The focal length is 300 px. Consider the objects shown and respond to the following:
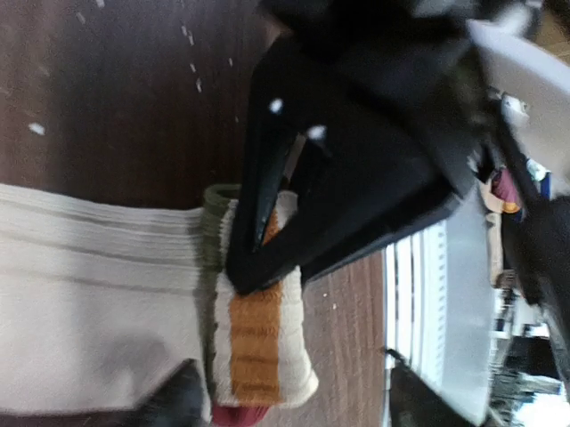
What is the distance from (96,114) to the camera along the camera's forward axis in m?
0.089

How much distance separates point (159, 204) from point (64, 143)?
0.043m

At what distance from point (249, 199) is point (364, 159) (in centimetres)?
4.7

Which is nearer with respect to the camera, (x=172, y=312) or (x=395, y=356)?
(x=172, y=312)

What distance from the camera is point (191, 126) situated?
117mm

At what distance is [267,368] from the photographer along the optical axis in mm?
99

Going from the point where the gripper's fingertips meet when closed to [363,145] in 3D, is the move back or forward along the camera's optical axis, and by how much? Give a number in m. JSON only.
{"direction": "back", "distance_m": 0.029}

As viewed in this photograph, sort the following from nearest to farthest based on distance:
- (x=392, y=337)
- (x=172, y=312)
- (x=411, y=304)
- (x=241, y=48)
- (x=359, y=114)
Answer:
1. (x=359, y=114)
2. (x=172, y=312)
3. (x=241, y=48)
4. (x=392, y=337)
5. (x=411, y=304)

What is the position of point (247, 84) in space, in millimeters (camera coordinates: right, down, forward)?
(-22, -68, 137)

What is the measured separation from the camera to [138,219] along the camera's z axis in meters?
0.100

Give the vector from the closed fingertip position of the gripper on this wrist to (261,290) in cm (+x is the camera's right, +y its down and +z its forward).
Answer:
(-1.2, -2.9, 0.9)

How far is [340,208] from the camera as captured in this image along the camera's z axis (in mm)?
73

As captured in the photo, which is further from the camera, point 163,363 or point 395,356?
point 395,356

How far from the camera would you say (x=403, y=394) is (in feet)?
0.244

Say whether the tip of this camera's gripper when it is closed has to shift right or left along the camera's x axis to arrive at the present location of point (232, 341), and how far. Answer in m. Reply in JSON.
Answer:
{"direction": "left", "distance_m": 0.023}

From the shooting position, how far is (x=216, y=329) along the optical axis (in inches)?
4.16

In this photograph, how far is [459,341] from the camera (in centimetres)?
33.3

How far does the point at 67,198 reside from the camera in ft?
0.268

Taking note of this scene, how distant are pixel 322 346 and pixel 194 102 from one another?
144mm

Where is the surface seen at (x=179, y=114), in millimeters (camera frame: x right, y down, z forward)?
(-47, -45, 113)

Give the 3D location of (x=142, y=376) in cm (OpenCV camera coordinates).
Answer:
(-5.7, 5.9, 9.4)

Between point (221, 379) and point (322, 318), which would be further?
point (322, 318)

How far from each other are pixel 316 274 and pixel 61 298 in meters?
0.092

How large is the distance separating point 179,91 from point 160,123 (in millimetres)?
18

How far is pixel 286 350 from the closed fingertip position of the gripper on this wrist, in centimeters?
1.0

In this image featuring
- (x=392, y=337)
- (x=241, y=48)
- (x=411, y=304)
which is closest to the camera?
(x=241, y=48)

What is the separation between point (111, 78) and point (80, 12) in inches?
1.44
